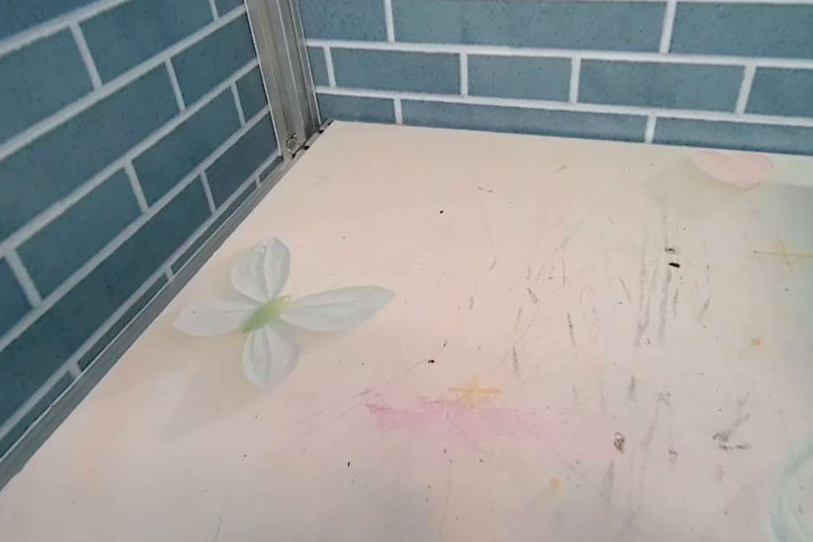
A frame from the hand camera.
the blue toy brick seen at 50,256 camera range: 32.8 centimetres
